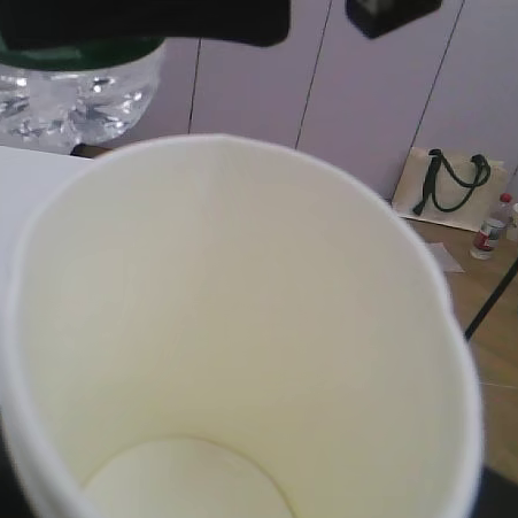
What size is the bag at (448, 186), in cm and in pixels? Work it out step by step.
Actual span ≈ 37.5 cm
Edge pixels: (400, 177), (498, 197)
Span in pixels = √((498 - 400)² + (197 - 177)²) = 100 px
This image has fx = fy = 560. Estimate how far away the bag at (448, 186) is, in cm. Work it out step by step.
Depth = focal length × actual span / span in pixels = 560 × 37.5 / 100 = 210.0 cm
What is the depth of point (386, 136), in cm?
204.7
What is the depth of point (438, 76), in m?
1.928
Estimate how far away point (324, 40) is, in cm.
187.4
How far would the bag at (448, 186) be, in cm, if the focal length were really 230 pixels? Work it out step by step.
Depth = focal length × actual span / span in pixels = 230 × 37.5 / 100 = 86.2 cm
